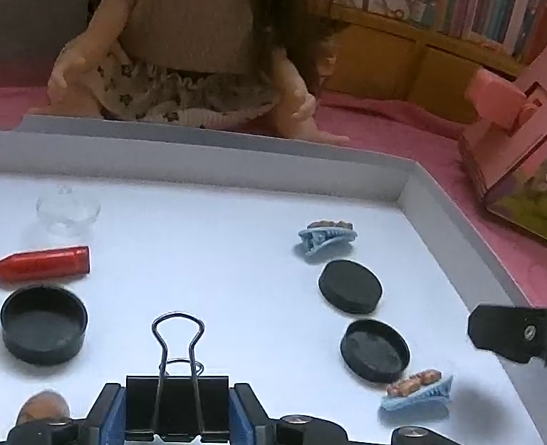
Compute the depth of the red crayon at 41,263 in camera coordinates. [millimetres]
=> roughly 206 millimetres
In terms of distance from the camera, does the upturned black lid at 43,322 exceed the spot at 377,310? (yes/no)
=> no
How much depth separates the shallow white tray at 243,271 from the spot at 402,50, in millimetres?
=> roughly 236 millimetres
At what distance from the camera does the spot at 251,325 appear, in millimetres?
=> roughly 234 millimetres
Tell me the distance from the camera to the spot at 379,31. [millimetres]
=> roughly 478 millimetres
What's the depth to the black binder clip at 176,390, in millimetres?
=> roughly 145 millimetres
